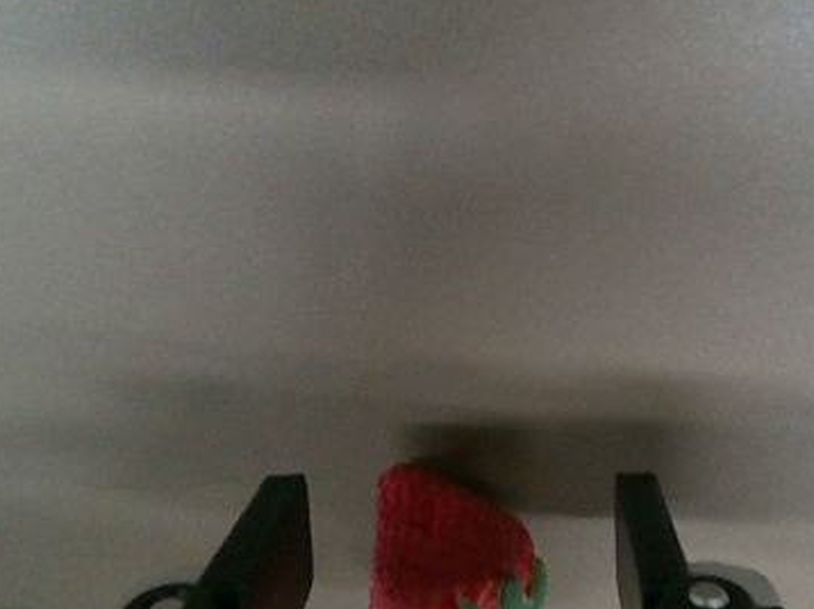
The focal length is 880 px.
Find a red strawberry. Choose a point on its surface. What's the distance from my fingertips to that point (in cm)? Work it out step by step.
Where the fingertips would meet: pixel (461, 516), depth ~ 16.4 cm
Red strawberry: pixel (446, 580), depth ~ 15.3 cm
Forward = object depth - fingertip depth = 15.3 - 16.4 = -1.1 cm
Right of the fingertips ~ -0.2 cm
Down from the fingertips ~ 0.7 cm
Distance = sqrt(forward**2 + right**2 + down**2) = sqrt((-1.1)**2 + (-0.2)**2 + 0.7**2) = 1.3 cm
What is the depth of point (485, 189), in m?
0.154
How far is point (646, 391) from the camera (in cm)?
16.2
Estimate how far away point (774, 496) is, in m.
0.166
